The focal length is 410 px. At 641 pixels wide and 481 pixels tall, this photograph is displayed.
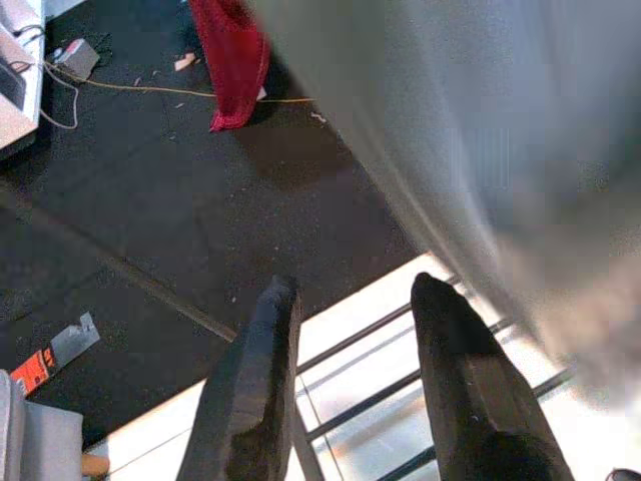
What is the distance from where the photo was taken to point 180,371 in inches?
33.72

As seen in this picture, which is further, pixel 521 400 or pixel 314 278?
pixel 314 278

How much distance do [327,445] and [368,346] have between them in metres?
0.189

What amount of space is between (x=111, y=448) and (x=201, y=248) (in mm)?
464

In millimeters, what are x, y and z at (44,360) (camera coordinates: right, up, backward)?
(-678, -291, -973)

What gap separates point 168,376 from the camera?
85.9 cm

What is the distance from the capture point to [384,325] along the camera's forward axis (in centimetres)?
78.9

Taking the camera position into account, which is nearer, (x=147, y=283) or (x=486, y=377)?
(x=486, y=377)

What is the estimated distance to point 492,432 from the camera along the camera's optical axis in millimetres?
60

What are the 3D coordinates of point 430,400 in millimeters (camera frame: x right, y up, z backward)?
(21, -32, -81)

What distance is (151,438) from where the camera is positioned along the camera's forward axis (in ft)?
2.669

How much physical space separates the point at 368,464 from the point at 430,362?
69.4 centimetres

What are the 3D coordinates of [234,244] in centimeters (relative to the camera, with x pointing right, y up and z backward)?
(-21.7, -1.0, -97.9)

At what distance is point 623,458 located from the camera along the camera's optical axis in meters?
0.584

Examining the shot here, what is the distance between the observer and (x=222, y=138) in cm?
120.2

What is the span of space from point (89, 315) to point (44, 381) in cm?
17.1

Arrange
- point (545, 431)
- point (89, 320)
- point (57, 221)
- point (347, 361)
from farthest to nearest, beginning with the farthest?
1. point (89, 320)
2. point (347, 361)
3. point (57, 221)
4. point (545, 431)

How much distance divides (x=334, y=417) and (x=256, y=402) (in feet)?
2.404

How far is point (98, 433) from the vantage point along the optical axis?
84.2 cm

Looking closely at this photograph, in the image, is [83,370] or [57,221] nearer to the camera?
[57,221]

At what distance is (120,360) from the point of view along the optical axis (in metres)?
0.915

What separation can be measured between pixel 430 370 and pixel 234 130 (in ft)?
3.976

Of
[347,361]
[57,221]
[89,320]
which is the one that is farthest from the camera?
[89,320]
